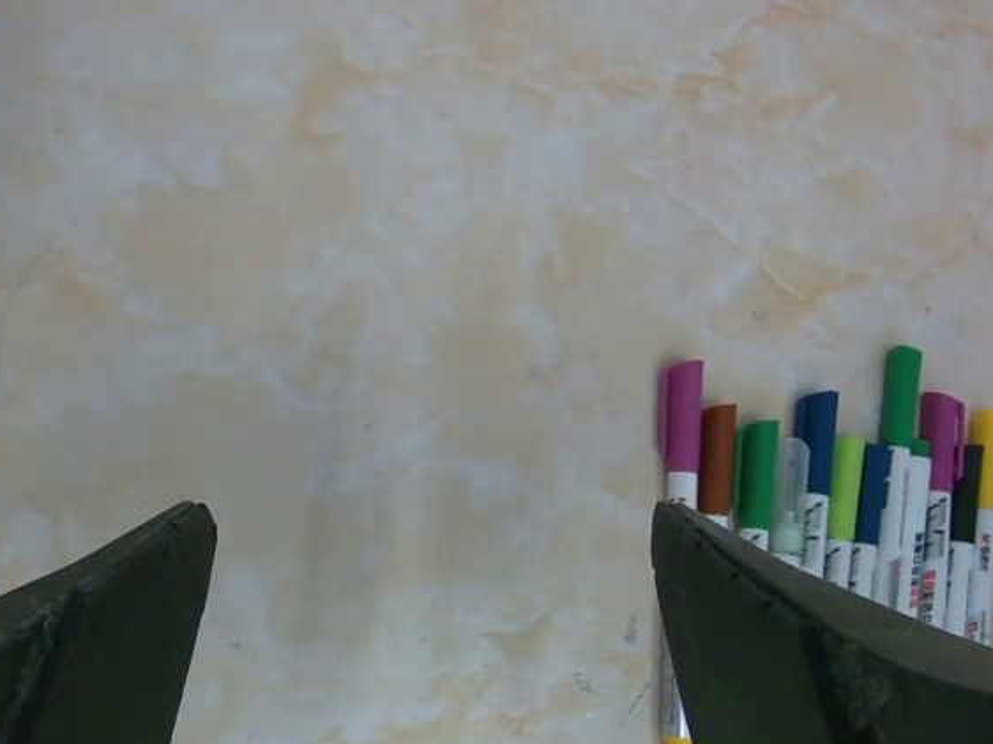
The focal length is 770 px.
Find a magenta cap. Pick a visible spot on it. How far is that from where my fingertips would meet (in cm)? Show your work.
Where the fingertips would meet: at (429, 523), depth ≈ 14.9 cm
Magenta cap: at (939, 405), depth ≈ 30.8 cm
Forward = object depth - fingertip depth = 30.8 - 14.9 = 15.9 cm
Right of the fingertips ≈ 20.8 cm
Down from the fingertips ≈ -2.7 cm
Straight-line distance = √(forward² + right² + down²) = √(15.9² + 20.8² + (-2.7)²) = 26.3 cm
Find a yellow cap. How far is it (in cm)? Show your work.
Location: (992, 423)
Opposite edges: (990, 410), (990, 508)
Span in pixels = 508 - 410 = 98 px
Actual span ≈ 4.1 cm
Distance = focal length · actual span / span in pixels = 770 · 4.1 / 98 = 32.2 cm
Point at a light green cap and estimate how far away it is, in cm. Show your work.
Location: (845, 446)
Opposite edges: (841, 540), (850, 436)
Span in pixels = √((850 - 841)² + (540 - 436)²) = 104 px
Actual span ≈ 4.0 cm
Distance = focal length · actual span / span in pixels = 770 · 4.0 / 104 = 29.6 cm
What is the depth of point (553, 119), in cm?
28.8
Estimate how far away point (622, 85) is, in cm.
29.8
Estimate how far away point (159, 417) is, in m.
0.239
